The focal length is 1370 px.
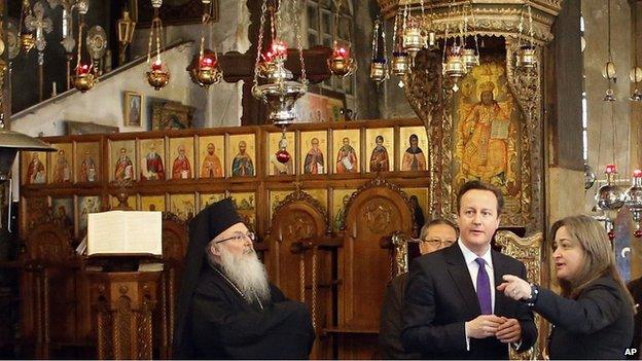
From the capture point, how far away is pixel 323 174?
43.4ft

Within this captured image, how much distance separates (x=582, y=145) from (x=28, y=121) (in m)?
8.24

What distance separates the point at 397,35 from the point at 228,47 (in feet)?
32.3

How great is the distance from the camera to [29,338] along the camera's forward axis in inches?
563

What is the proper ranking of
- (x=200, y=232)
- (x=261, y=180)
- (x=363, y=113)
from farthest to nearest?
(x=363, y=113)
(x=261, y=180)
(x=200, y=232)

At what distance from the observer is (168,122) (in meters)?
19.8

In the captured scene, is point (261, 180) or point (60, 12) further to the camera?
point (60, 12)

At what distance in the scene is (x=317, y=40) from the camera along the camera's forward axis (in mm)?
22328

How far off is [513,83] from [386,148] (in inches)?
97.6

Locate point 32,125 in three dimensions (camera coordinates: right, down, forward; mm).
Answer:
(-3656, -691, 17375)

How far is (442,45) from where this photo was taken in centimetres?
1095

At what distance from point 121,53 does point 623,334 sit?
14.9 m

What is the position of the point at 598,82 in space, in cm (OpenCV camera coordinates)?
(462, -163, 2286)

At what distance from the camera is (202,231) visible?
6.84 metres

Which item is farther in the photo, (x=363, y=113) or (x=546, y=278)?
(x=363, y=113)

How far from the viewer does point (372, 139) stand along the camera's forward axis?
42.5 feet

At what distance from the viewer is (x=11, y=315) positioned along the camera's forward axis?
15.3 metres

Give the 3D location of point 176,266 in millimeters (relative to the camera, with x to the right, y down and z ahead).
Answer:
(-1445, 864, 13711)

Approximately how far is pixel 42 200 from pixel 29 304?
3.76ft

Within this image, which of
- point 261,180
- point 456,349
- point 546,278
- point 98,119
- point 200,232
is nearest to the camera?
point 456,349

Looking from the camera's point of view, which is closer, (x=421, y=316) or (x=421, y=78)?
(x=421, y=316)

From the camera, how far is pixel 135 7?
20953 mm

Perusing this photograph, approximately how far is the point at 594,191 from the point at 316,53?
29.3 feet
